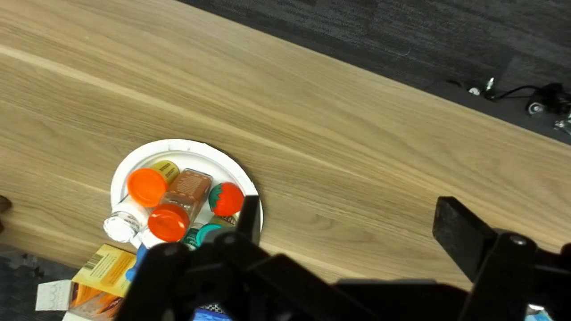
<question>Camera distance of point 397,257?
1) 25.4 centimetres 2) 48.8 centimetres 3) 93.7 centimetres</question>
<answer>2)</answer>
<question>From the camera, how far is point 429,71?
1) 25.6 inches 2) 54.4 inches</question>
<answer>2)</answer>
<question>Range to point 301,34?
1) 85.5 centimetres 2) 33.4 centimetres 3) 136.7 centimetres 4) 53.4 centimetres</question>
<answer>3)</answer>
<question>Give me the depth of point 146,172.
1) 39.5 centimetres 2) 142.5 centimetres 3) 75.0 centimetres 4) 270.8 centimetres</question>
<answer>1)</answer>
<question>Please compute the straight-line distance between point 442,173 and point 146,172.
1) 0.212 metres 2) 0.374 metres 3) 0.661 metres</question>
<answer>2)</answer>
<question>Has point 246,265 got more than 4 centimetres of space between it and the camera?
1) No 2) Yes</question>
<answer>2)</answer>
